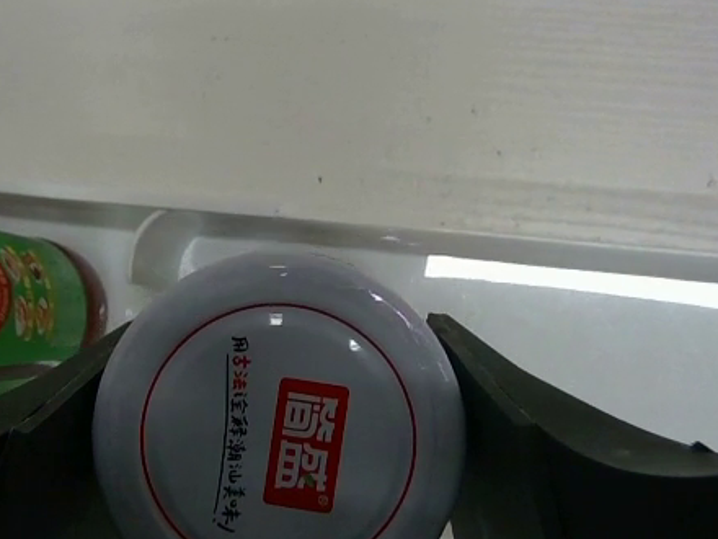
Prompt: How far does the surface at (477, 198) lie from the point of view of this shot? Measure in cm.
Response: Maybe 21.1 cm.

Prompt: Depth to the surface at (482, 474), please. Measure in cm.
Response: Roughly 10.2 cm.

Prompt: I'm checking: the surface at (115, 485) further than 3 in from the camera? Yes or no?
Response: yes

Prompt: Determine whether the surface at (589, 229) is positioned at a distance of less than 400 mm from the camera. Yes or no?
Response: yes

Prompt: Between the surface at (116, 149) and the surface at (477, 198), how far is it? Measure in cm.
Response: My estimate is 12.8 cm.

